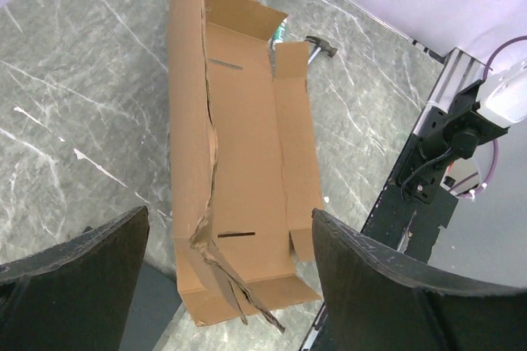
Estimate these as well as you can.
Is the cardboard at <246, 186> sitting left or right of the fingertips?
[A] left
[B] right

B

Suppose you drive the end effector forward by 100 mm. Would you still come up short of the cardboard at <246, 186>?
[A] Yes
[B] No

A

